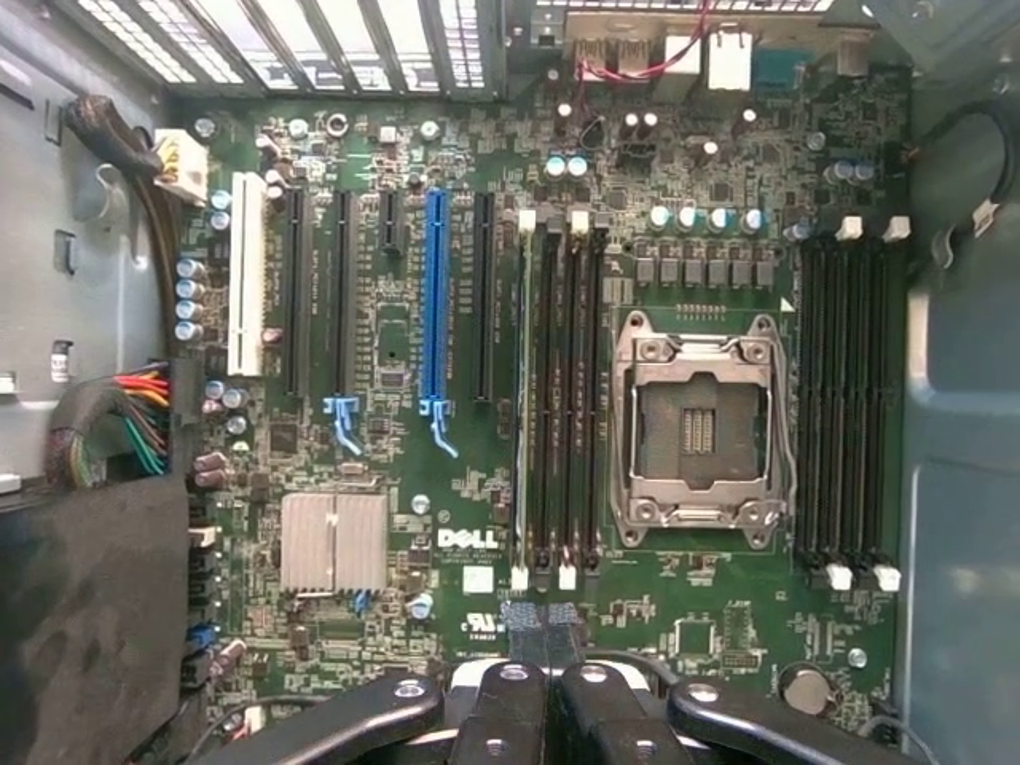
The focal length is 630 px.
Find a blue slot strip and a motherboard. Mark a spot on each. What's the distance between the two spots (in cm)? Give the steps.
Blue slot strip: at (434, 405), depth: about 26.7 cm
Motherboard: at (515, 341), depth: about 27.9 cm
Difference in the image plane: about 4.5 cm
Depth difference = 27.9 - 26.7 = 1.2 cm
Straight-line distance = sqrt(difference in the image plane^2 + depth difference^2) = sqrt(4.5^2 + 1.2^2) = 4.7 cm
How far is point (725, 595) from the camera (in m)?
0.279
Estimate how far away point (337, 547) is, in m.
0.270
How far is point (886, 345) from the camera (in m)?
0.277
